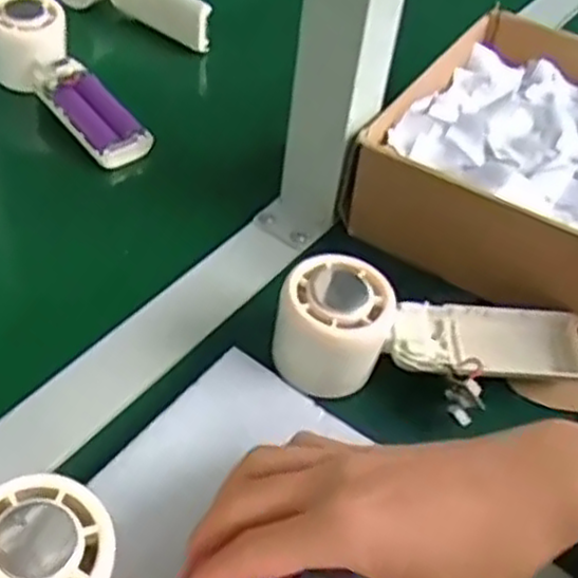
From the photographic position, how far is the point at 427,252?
18.60 inches

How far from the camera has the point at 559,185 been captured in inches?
18.18

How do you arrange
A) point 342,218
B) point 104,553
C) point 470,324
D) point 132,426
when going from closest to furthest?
point 104,553 → point 132,426 → point 470,324 → point 342,218

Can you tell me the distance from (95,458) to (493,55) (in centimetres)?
38.5

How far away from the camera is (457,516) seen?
0.284 metres

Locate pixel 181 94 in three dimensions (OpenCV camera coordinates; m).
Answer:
(-0.095, -0.171, 0.676)

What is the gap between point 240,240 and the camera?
19.19 inches

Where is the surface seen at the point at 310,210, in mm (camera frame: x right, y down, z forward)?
(13, -50, 502)

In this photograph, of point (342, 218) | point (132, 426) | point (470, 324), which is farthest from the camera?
point (342, 218)

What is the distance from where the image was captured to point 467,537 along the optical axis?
0.280 metres

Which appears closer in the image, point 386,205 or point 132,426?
point 132,426

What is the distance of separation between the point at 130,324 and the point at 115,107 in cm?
19.3

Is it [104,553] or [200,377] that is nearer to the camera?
[104,553]

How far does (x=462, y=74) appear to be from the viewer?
53.8 centimetres

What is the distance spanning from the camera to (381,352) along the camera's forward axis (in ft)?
1.360

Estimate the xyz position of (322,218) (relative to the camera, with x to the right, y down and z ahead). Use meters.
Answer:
(0.021, -0.045, 0.501)

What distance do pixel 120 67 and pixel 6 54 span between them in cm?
14.6

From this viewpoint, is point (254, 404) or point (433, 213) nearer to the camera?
point (254, 404)

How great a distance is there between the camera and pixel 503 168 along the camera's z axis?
1.515 ft

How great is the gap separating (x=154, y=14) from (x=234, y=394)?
15.03 inches

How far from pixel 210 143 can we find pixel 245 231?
0.759 feet

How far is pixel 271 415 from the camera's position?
0.393m

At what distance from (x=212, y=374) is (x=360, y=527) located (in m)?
0.140
